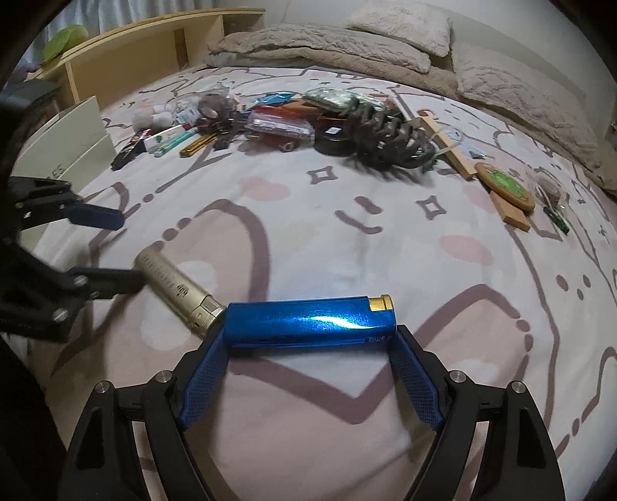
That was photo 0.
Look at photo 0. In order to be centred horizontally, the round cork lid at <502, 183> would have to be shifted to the left.
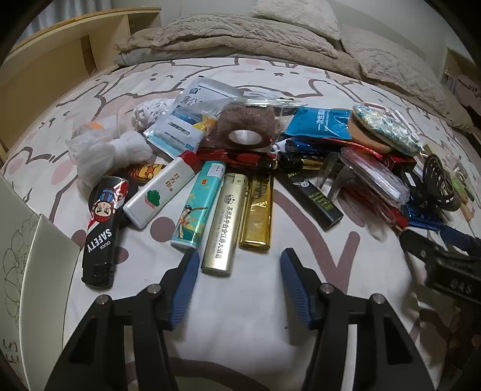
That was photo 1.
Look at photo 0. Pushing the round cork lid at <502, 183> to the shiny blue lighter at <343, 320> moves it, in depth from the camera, closer
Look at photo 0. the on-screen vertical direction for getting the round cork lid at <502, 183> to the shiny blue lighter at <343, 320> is down
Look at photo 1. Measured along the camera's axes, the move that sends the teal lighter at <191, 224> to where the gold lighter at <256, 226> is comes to 44 millimeters to the right, 1 millimeter down and 2 millimeters forward.
